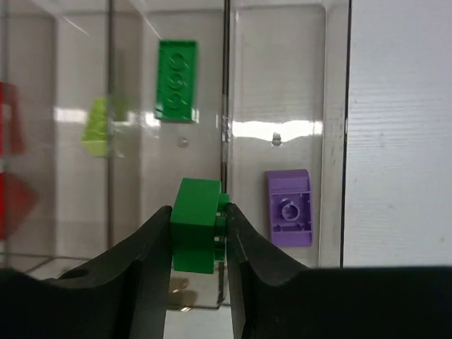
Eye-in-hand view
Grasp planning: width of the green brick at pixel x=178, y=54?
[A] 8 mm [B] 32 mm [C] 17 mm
[B]

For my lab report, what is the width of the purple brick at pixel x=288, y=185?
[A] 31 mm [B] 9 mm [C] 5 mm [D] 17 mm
[A]

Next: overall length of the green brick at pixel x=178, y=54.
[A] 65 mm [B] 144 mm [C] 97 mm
[A]

